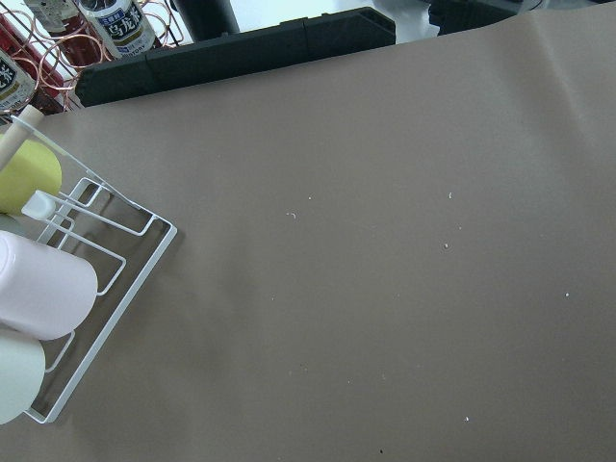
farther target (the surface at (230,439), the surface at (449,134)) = The surface at (449,134)
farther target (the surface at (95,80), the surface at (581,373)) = The surface at (95,80)
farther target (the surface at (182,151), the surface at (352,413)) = The surface at (182,151)
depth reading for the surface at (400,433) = 39.9 cm
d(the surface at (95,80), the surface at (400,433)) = 50.4 cm
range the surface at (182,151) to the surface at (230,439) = 31.4 cm
